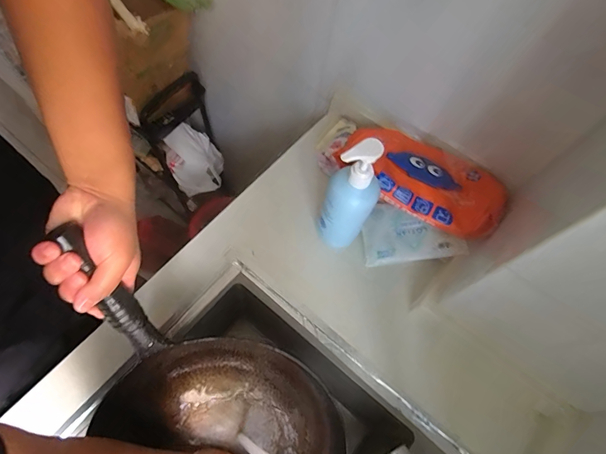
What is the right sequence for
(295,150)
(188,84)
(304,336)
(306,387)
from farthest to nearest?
1. (188,84)
2. (295,150)
3. (304,336)
4. (306,387)

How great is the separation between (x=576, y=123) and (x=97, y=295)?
79.1 centimetres

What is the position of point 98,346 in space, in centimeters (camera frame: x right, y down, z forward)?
(-32.6, 19.1, 55.7)

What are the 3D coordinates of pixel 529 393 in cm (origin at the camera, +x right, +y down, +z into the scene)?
(31.6, 23.5, 54.1)

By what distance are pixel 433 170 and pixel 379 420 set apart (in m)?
0.414

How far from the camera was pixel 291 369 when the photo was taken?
51.4 centimetres

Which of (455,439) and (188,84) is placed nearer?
(455,439)

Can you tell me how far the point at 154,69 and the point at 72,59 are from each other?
0.556 metres

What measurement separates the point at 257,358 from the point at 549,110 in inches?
26.33

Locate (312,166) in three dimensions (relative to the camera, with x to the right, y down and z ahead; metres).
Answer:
(0.016, -0.116, 0.729)

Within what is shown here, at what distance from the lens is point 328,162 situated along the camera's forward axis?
26.85 inches

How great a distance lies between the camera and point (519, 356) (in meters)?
0.509

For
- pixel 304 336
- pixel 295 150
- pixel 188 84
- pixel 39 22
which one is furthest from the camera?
pixel 188 84

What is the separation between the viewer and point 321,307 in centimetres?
58.8

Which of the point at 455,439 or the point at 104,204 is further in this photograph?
the point at 455,439

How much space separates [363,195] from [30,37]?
0.403 m

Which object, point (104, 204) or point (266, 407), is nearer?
point (104, 204)

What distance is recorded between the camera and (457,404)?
21.28 inches

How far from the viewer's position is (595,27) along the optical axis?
543 millimetres

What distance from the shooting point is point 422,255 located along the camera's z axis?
59.9 cm

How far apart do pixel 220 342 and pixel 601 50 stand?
2.202 ft

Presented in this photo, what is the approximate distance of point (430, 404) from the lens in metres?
0.542

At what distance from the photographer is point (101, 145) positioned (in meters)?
0.352
